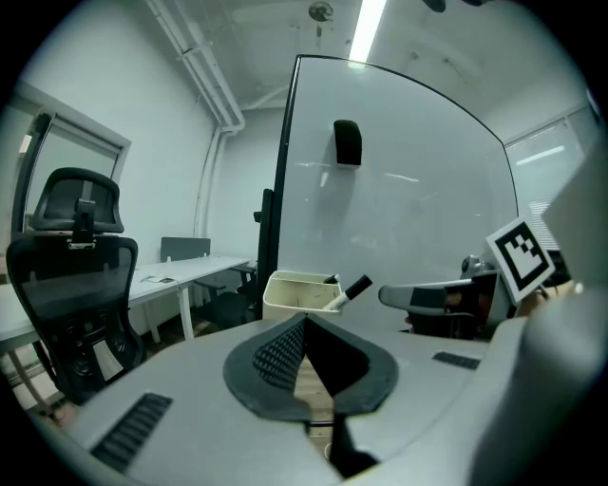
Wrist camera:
[request] Do you think the white marker bin at <290, 299> or the surface at <223, 204> is closer to the camera? Format: JSON
[reply] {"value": "white marker bin at <290, 299>"}
[request] Depth estimate for the surface at <218, 268>, please. (in centimetres) A rough figure will do. Format: JSON
[reply] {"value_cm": 123}
[request] Distance, the white marker bin at <290, 299> to the surface at <268, 163> in centimetres? A rough figure will do. Format: JSON
[reply] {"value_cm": 210}
[request] the depth at the surface at <268, 163> in centimetres? A rough figure will do. Format: JSON
[reply] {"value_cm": 187}
[request] Need to know if the surface at <246, 194> is further from the camera than the surface at <359, 242>. Format: JSON
[reply] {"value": true}
[request] How far away from the viewer does the surface at <336, 287> sit in centimetres? A rough figure will do. Format: JSON
[reply] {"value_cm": 23}
